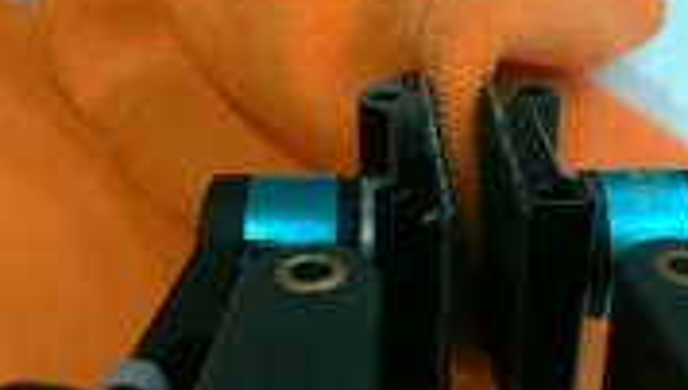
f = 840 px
how far is it pixel 593,187 to pixel 264,210
(Unit: metres) Format: JSON

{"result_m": 0.04}

Pixel 21,233: less than 0.1 m from camera? Format: JSON

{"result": false}

How far away from the viewer does pixel 353,17 sit? (Unit: metres) Format: JSON

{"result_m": 0.13}

What's the depth of pixel 264,210 in this frame? (Unit: metres) Format: JSON

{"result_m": 0.09}

